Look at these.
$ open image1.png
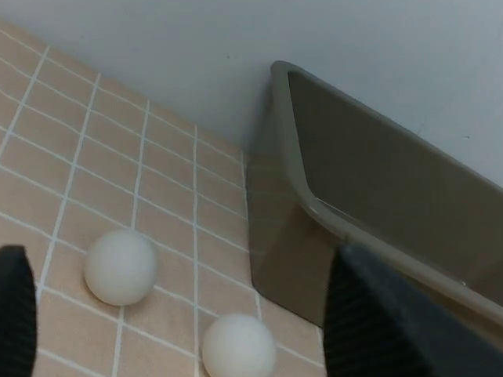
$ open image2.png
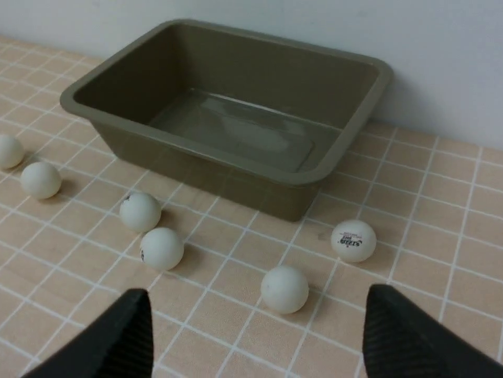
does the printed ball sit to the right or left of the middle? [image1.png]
Left.
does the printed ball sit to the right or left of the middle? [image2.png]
Right.
